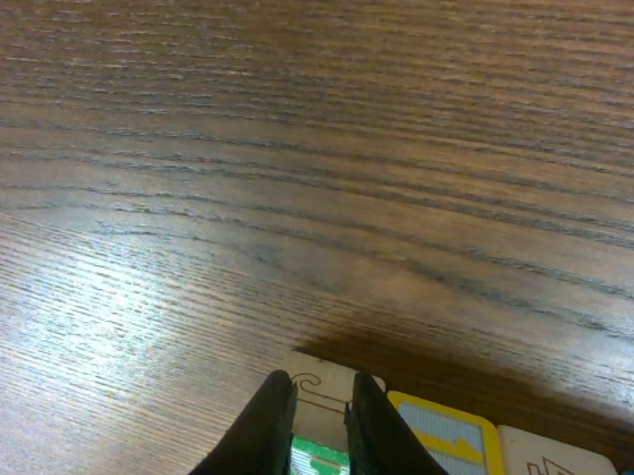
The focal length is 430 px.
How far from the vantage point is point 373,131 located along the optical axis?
3.98 inches

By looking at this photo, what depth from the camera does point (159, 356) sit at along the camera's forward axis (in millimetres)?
140

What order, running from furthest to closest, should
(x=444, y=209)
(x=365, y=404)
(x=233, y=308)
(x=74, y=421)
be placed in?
(x=74, y=421), (x=233, y=308), (x=444, y=209), (x=365, y=404)

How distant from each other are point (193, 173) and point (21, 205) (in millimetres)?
64

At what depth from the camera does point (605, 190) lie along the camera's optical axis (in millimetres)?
92

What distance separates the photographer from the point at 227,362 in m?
0.133

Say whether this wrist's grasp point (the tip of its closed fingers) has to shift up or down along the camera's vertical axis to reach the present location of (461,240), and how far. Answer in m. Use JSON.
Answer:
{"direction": "up", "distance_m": 0.034}

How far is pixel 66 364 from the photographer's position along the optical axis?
153 millimetres

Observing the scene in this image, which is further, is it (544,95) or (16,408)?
(16,408)

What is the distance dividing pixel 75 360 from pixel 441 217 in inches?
5.27

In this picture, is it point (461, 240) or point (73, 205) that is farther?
point (73, 205)

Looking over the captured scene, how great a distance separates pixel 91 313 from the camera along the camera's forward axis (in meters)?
0.142

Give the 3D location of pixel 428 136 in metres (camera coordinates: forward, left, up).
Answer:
(0.098, -0.026, 0.023)

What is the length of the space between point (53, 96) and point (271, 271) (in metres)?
0.080

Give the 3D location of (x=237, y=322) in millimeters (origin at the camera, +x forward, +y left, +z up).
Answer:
(128, 24, -25)

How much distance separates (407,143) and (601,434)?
0.294ft

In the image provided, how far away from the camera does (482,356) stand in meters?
0.111

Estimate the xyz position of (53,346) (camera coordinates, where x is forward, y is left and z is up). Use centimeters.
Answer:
(15.2, 9.4, -3.9)

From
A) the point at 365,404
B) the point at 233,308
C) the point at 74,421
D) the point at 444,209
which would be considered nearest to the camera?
the point at 365,404

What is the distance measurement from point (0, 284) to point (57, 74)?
0.259 feet

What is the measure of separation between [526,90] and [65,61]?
0.118m

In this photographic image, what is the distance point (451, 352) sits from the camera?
4.44 inches

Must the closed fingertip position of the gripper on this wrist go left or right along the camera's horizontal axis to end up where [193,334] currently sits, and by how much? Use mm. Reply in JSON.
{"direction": "left", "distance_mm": 39}

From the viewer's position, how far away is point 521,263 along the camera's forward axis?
101mm

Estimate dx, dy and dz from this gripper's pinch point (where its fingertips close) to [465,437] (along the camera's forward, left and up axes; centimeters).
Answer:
(1.2, -3.7, -1.6)

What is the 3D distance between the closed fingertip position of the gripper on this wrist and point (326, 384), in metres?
0.021
